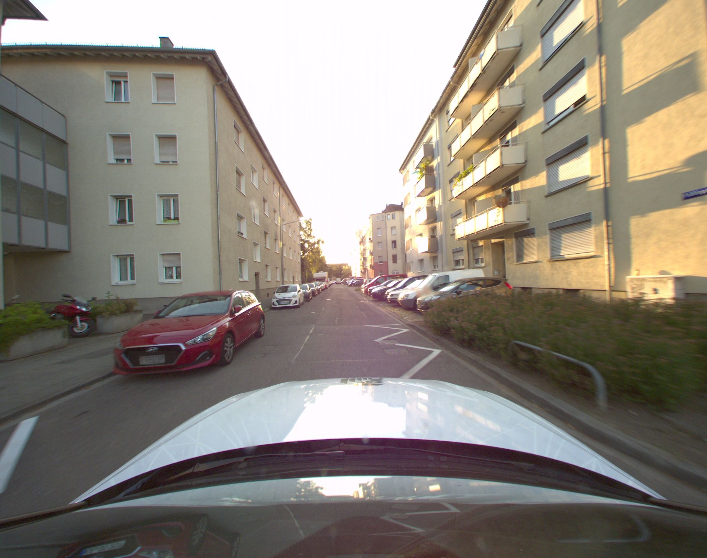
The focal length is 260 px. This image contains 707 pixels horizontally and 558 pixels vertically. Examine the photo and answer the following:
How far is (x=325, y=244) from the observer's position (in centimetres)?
6536

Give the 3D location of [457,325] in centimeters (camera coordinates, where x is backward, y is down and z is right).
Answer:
(-603, 108, 226)

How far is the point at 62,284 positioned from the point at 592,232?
2410 cm

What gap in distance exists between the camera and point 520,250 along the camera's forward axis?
13.7 m

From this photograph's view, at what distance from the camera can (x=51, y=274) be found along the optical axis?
44.2 ft

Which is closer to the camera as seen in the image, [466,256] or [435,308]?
[435,308]

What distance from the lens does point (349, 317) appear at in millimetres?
11402

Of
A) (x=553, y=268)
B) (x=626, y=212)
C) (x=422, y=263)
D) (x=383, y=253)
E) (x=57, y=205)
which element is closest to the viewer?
(x=626, y=212)

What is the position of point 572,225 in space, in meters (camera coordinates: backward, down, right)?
(-10.56, -2.06, 8.56)

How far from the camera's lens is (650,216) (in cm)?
788

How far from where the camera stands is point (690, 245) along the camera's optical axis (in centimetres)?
702

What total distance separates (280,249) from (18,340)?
2534 cm

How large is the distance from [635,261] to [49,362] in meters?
15.5

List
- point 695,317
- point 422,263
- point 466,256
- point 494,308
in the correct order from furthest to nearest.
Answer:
point 422,263 → point 466,256 → point 494,308 → point 695,317

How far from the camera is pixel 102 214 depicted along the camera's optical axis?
13656 mm

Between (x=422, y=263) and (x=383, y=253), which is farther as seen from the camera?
(x=383, y=253)

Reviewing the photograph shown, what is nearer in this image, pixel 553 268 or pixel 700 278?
pixel 700 278

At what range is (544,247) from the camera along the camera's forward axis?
12.0 m

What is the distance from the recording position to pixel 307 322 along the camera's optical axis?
10401 mm

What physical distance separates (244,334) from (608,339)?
21.8 ft

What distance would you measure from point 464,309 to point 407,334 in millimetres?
1750

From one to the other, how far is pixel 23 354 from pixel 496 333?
32.1ft

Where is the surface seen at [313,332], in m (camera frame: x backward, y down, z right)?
(-8.32, 1.70, -1.40)
